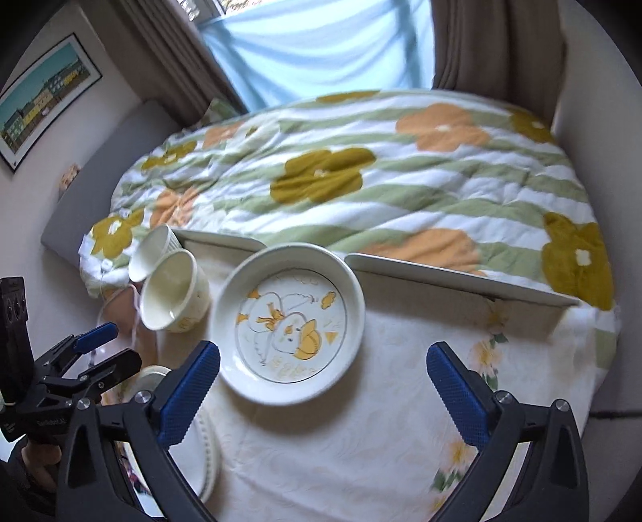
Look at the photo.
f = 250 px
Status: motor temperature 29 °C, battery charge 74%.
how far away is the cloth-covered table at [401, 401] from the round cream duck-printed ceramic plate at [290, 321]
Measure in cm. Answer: 13.3 cm
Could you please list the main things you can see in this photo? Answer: I can see a bed with a patterned cover, curtains, a framed picture, a table with a cloth, cups, dishes and two black grippers with blue pads.
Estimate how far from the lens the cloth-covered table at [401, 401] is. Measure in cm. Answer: 18.4 cm
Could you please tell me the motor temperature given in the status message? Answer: The motor temperature is 29 °C.
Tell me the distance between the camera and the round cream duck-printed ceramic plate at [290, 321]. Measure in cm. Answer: 24.8 cm
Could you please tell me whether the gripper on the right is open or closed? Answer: Only part of that gripper is in view, but its visible blue-padded jaw stands apart from the other pads and isn't closed on anything, so it appears open.
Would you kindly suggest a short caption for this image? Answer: Robot grippers over tableware beside a bed
